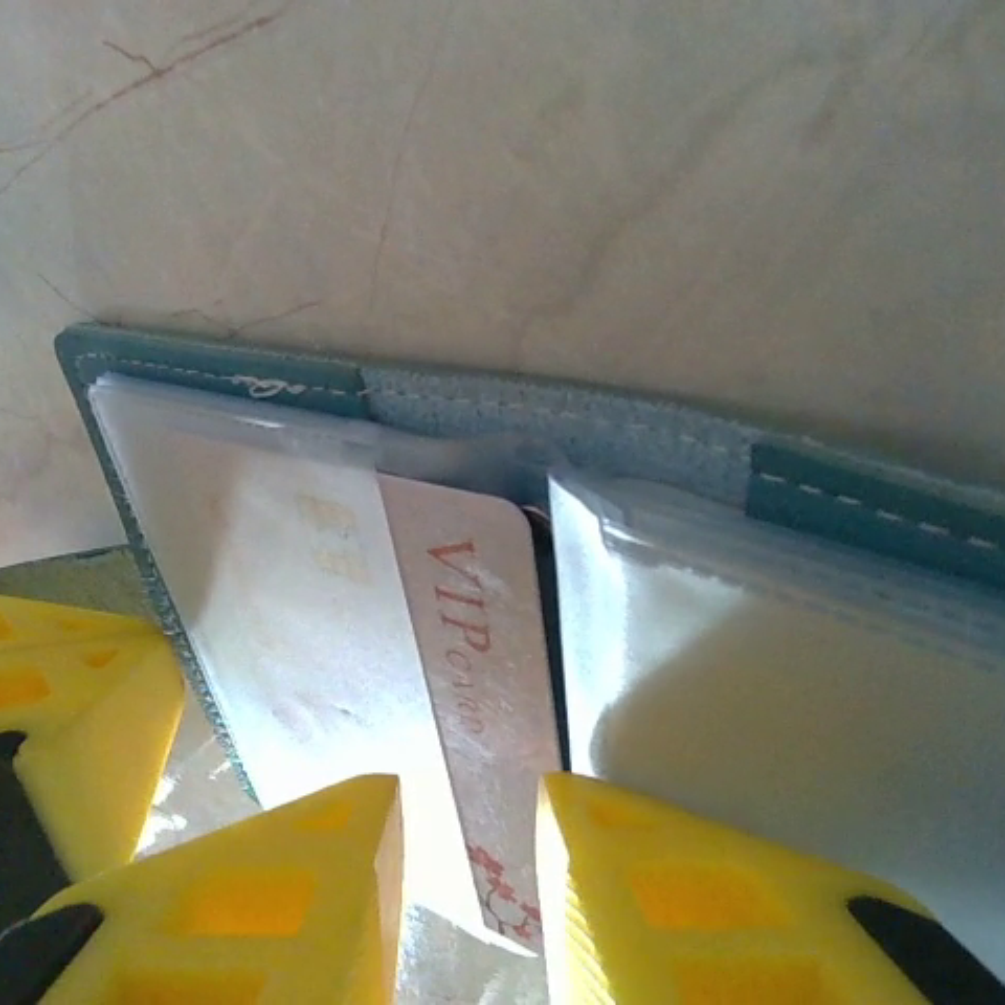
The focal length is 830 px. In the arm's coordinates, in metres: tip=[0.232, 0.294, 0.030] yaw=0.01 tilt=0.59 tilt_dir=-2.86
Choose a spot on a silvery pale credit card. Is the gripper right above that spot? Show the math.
Silvery pale credit card: pixel (461, 543)
Where the gripper would land: (516, 748)
Gap right in the picture ≈ -0.008 m
Gap up in the picture ≈ 0.029 m
Picture right, in the arm's axes = (cos(yaw), sin(yaw)) = (cos(0.01), sin(0.01)) = (1.000, 0.010)
Picture up, in the arm's axes = (-sin(yaw), cos(yaw)) = (-0.010, 1.000)
Move = gap right × picture right + gap up × picture up = -0.008 × (1.000, 0.010) + 0.029 × (-0.010, 1.000) = (-0.008, 0.029) m
New position = tip + move = (0.232, 0.294) + (-0.008, 0.029) = (0.224, 0.323) m
Length of the move = √((-0.008)² + 0.029²) = 0.030 m
Lined up (within 0.02 m)? 0.030 ≥ 0.02, so no
